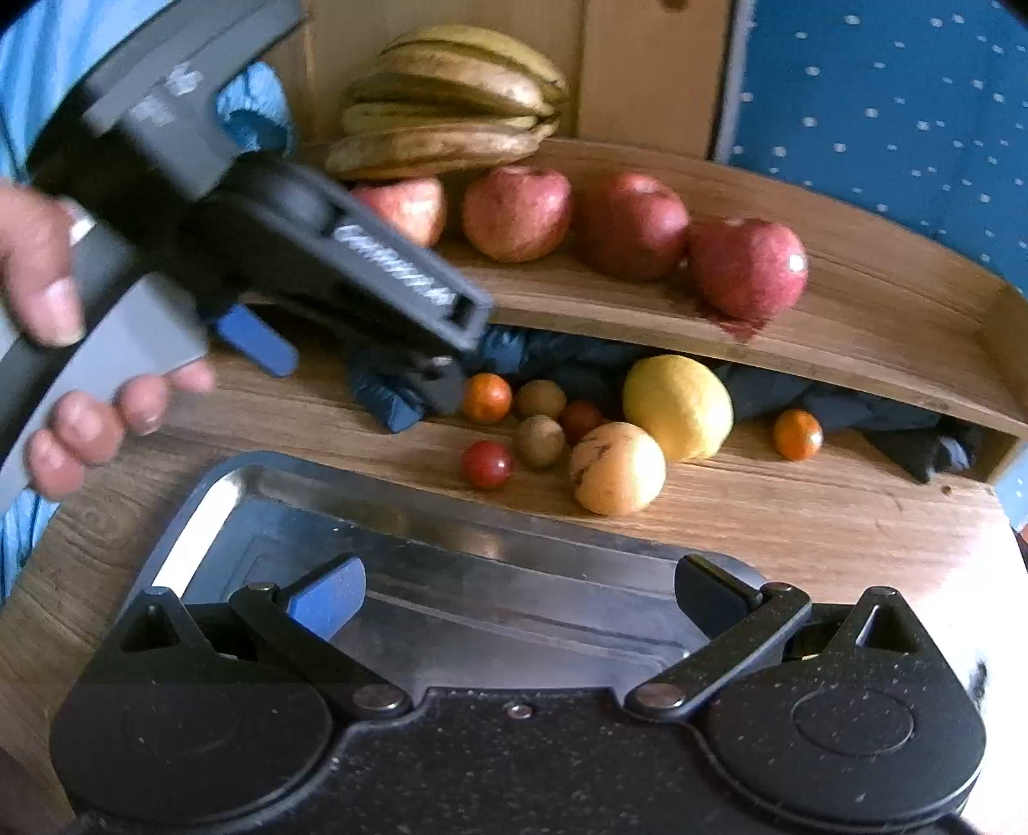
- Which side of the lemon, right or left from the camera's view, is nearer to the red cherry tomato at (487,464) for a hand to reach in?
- left
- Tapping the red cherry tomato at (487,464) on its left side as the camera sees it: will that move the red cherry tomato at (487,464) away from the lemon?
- no
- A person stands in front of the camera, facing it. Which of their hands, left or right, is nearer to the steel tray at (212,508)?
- right
